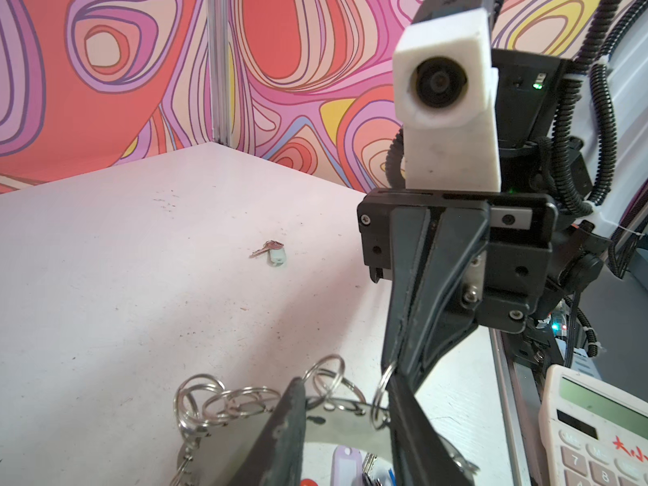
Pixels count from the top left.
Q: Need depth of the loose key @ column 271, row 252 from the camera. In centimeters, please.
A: The camera is 41.0 centimeters from the loose key @ column 271, row 252.
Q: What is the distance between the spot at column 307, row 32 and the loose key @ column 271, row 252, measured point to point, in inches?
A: About 20.3 inches, straight-line.
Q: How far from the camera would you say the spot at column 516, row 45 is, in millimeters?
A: Looks like 482 millimeters.
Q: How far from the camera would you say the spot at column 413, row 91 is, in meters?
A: About 0.110 meters.
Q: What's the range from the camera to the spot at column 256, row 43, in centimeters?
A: Close to 68.4 centimeters.
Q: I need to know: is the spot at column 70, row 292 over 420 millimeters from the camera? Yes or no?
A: No
